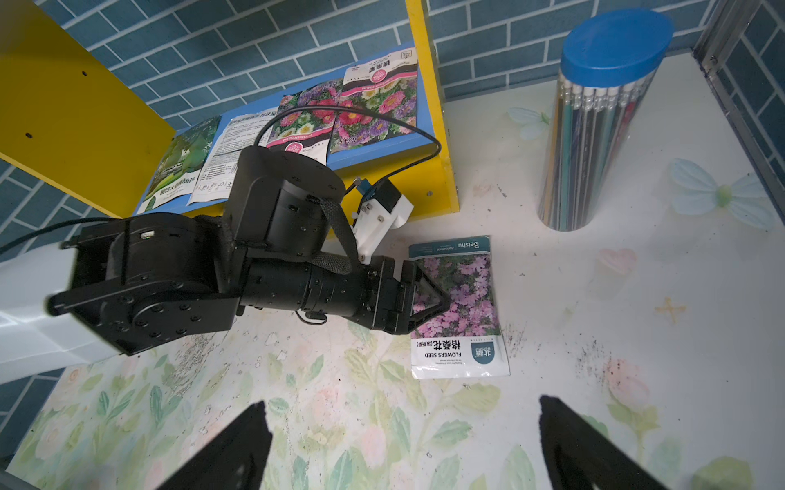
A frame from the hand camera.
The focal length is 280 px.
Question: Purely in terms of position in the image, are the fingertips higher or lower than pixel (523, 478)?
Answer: higher

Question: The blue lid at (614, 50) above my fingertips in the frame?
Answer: yes

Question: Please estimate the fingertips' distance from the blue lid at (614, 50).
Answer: ~0.271 m

